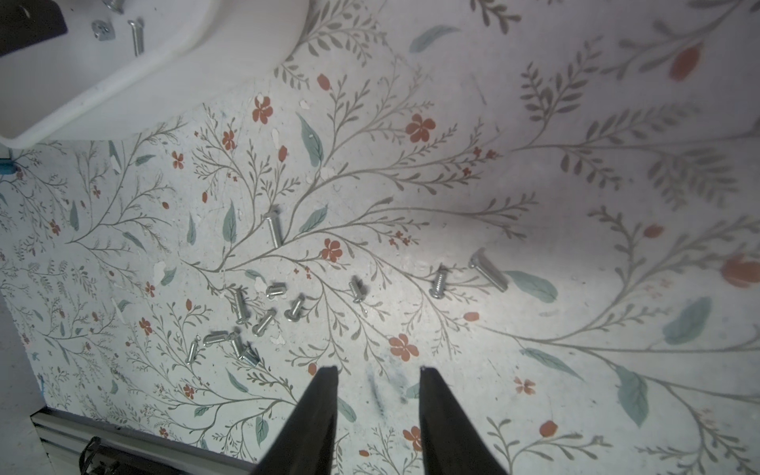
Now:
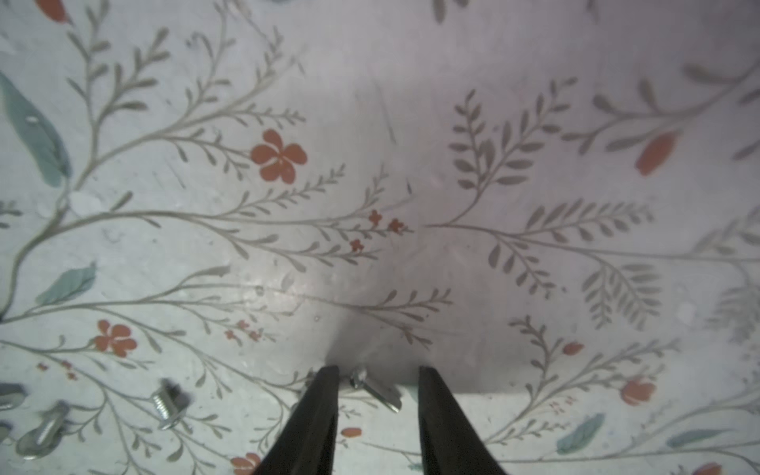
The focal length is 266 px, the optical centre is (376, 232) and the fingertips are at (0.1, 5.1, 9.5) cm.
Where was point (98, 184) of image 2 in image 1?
[333, 161]
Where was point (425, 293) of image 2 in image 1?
[516, 198]
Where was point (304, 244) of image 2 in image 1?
[435, 176]
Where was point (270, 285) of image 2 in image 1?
[415, 206]
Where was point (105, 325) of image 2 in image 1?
[328, 241]
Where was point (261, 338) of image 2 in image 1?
[409, 243]
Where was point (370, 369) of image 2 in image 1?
[481, 259]
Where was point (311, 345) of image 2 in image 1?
[441, 245]
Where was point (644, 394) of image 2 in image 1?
[751, 274]
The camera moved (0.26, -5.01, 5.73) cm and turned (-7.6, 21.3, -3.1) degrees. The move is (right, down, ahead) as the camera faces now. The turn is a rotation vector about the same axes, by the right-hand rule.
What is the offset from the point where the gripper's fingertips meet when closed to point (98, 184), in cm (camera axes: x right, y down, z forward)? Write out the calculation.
Same point in image 1: (333, 161)
Lens distortion: small
Without the rotation = (333, 161) rotated by (7.6, -21.3, 3.1) degrees = (220, 102)
Parallax in x = 220 - 98 = 122 px
Pixels from centre = 220 - 376 = -156 px
Depth = (focal length * move right - pixels from centre * move ahead) / parallax = (266 * 0.26 - (-156) * 5.73) / 122 = (69.16 - (-893.88)) / 122 = 963.04 / 122 = 7.9 cm
Right of the camera = (x - centre x) * depth / focal length = (98 - 376) * 7.9 / 266 = -8.3 cm
Down from the camera = (y - centre y) * depth / focal length = (184 - 232) * 7.9 / 266 = -1.4 cm
Offset = (right, down, depth) - fingertips = (-8.3, -1.4, 7.9) - (0.1, 5.1, 9.5) = (-8.4, -6.5, -1.6) cm
If I closed now, would that point be between the fingertips? no
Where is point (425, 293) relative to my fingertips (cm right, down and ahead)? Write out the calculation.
Same point in image 1: (516, 198)
Lens distortion: small
Without the rotation = (516, 198) rotated by (7.6, -21.3, 3.1) degrees = (410, 171)
Parallax in y = 171 - 293 = -122 px
Pixels from centre = 171 - 232 = -61 px
Depth = (focal length * move down - pixels from centre * move ahead) / parallax = (266 * (-5.01) - (-61) * 5.73) / (-122) = (-1332.66 - (-349.53)) / (-122) = -983.13 / (-122) = 8.1 cm
Right of the camera = (x - centre x) * depth / focal length = (425 - 376) * 8.1 / 266 = 1.5 cm
Down from the camera = (y - centre y) * depth / focal length = (293 - 232) * 8.1 / 266 = 1.9 cm
Offset = (right, down, depth) - fingertips = (1.5, 1.9, 8.1) - (0.1, 5.1, 9.5) = (1.4, -3.2, -1.4) cm
If I closed now, would that point be between the fingertips? no
